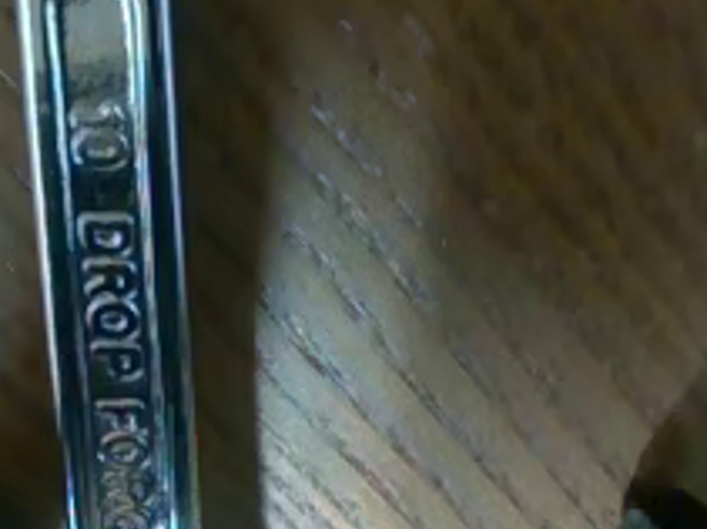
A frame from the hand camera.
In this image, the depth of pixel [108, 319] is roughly 8.0cm.
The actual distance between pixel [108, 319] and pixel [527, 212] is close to 3.3cm.
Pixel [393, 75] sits 7.8cm from the camera.
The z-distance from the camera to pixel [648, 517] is 9.2cm.
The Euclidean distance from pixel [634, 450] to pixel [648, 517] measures 0.6cm.
